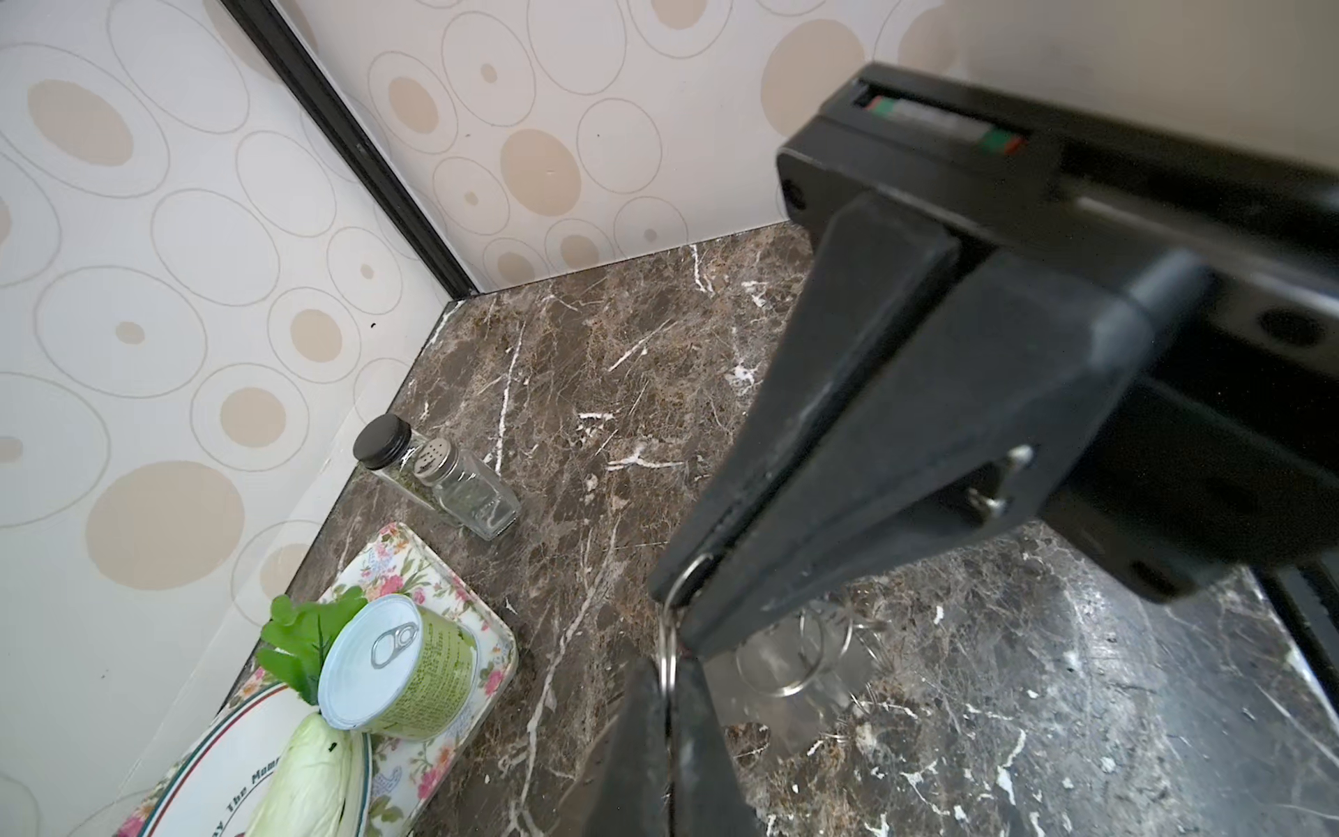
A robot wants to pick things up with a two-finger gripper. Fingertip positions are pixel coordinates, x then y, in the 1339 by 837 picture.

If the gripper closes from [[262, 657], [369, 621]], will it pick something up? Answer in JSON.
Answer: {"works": true}

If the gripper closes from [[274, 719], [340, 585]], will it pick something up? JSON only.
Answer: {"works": true}

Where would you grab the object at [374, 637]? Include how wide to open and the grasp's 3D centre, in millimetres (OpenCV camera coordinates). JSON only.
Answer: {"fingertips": [[356, 737], [444, 603]], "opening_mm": 87, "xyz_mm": [-180, 159, 322]}

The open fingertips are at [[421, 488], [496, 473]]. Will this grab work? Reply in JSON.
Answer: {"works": false, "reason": "blocked"}

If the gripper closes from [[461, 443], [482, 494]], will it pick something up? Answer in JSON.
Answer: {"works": true}

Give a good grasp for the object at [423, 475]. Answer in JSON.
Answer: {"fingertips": [[428, 513], [489, 447]]}

